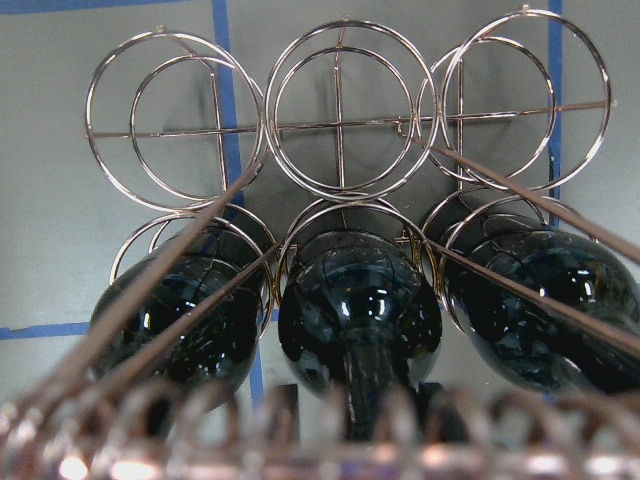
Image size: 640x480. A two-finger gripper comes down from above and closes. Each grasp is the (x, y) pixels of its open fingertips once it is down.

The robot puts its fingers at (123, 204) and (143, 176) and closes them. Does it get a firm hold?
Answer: Yes

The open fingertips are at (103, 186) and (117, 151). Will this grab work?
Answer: Yes

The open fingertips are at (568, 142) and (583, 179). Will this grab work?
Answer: Yes

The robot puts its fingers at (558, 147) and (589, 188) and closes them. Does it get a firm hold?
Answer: Yes

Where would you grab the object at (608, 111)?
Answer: [[569, 142], [599, 167]]

